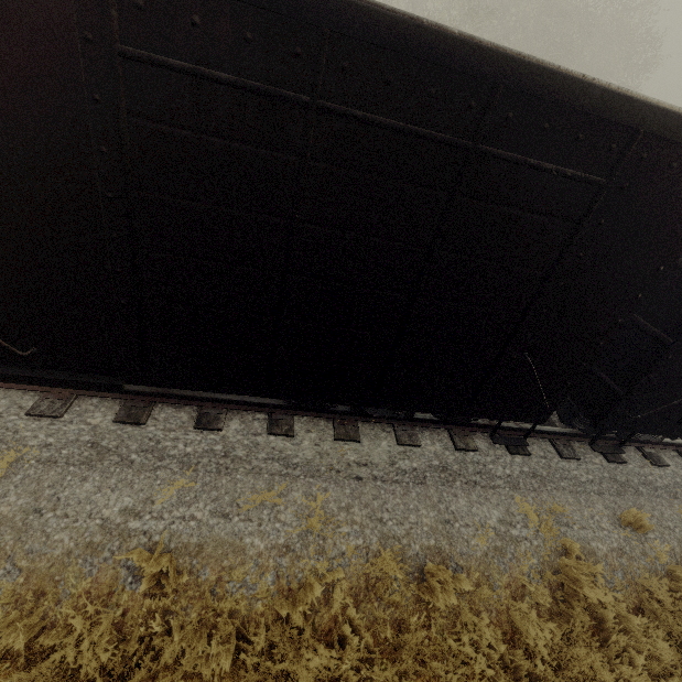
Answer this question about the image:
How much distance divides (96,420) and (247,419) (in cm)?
199

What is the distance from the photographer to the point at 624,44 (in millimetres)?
23088

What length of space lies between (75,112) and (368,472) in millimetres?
5063

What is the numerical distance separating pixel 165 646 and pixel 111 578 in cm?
90

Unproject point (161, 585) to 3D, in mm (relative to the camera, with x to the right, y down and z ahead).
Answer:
(-1945, 2647, 3830)

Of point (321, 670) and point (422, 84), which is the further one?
point (321, 670)

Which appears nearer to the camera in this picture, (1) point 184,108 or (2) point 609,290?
(1) point 184,108

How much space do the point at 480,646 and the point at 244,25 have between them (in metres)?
6.32

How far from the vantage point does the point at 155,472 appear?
15.0 ft

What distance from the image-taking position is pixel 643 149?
9.91 feet

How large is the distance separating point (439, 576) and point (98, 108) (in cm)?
562

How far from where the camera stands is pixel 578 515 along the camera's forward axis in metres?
5.61

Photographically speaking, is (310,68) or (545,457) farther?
(545,457)

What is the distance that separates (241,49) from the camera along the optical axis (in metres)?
2.37

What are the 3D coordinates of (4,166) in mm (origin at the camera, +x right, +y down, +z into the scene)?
(-2515, -1300, 2609)

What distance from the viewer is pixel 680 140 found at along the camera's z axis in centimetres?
296

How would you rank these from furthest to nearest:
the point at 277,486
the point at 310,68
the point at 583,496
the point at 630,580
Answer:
the point at 583,496 → the point at 630,580 → the point at 277,486 → the point at 310,68

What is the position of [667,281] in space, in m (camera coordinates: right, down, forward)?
(4.30, -0.78, 4.67)

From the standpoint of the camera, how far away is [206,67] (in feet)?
7.90

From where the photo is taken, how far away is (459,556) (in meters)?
4.71

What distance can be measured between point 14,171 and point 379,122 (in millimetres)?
2780

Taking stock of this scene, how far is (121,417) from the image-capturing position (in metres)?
4.85

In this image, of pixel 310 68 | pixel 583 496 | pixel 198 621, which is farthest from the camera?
pixel 583 496
